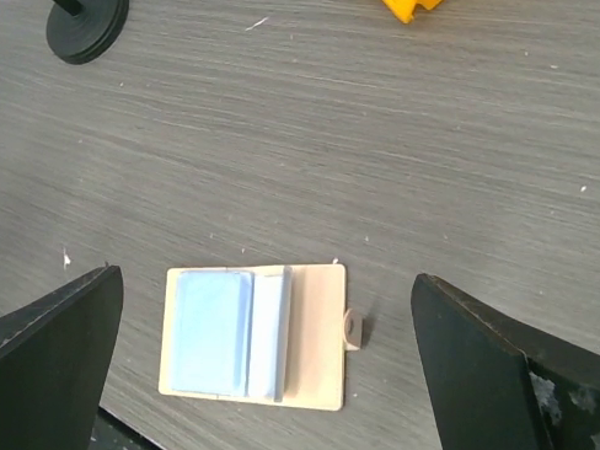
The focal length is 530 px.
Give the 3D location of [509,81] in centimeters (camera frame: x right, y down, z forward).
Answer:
(15.0, -10.3, 38.7)

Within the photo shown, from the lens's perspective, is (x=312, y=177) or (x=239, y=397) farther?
(x=312, y=177)

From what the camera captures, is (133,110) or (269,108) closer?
(269,108)

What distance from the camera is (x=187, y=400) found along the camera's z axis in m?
0.42

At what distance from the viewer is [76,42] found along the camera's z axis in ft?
1.84

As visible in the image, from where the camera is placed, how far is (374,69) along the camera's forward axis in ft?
1.41

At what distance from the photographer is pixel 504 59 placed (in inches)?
15.45

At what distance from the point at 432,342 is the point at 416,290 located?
0.060ft

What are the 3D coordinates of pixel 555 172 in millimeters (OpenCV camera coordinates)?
(169, -35, 361)

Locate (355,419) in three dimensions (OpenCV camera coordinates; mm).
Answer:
(38, 135, 369)

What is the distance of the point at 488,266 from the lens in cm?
36.2

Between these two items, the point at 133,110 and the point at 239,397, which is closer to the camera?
the point at 239,397

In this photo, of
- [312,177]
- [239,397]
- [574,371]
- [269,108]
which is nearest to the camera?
[574,371]

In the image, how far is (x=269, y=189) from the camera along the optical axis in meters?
0.44

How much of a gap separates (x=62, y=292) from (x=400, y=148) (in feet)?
1.05

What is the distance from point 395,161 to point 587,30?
0.515 feet

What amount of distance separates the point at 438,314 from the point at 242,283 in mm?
305

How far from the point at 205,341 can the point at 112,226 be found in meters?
0.16

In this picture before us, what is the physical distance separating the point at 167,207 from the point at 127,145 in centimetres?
8.8

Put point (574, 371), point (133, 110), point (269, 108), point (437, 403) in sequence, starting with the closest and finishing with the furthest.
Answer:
point (574, 371) → point (437, 403) → point (269, 108) → point (133, 110)

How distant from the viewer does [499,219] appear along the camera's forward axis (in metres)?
0.37

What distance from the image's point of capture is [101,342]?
134mm

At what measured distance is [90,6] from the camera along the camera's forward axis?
1.852 feet
